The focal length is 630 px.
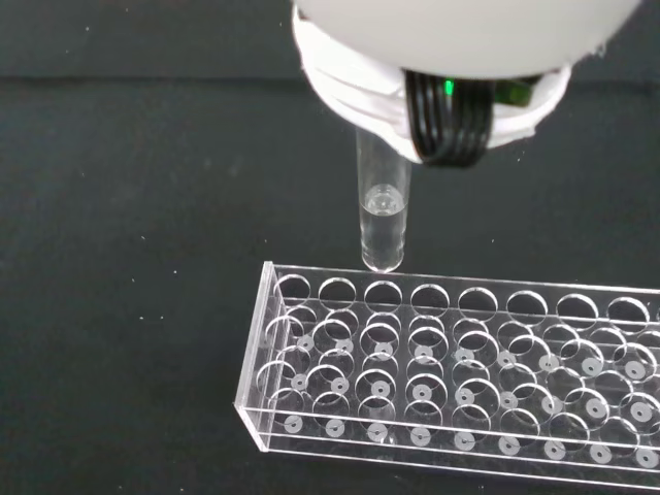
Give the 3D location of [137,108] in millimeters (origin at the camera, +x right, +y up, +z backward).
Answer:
(-163, 117, -529)

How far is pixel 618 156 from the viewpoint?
0.477 metres

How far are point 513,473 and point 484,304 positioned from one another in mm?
106

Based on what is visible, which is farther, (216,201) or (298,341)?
(216,201)

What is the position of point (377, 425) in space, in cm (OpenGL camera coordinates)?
(2.6, -10.4, -36.9)

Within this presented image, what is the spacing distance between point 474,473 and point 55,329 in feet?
0.918

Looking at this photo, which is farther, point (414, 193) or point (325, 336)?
point (414, 193)

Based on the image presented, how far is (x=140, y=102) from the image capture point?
1.747 feet

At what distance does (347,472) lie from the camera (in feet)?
1.180

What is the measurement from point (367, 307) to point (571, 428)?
0.139 metres

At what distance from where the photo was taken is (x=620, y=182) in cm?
46.5

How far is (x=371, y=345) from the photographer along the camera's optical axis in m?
0.395

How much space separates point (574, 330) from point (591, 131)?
0.178 m

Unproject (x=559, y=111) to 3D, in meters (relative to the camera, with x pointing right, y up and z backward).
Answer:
(0.180, 0.109, -0.505)

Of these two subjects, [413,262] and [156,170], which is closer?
[413,262]

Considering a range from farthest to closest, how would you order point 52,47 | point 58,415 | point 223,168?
point 52,47
point 223,168
point 58,415

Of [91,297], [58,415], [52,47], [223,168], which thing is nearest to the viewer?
[58,415]

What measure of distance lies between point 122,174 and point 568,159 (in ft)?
1.119

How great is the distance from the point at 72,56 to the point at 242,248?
0.270 meters

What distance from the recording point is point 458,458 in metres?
0.359

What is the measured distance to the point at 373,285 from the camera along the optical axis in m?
0.416

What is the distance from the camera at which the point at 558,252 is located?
0.434 metres

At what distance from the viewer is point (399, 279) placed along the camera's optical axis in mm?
422
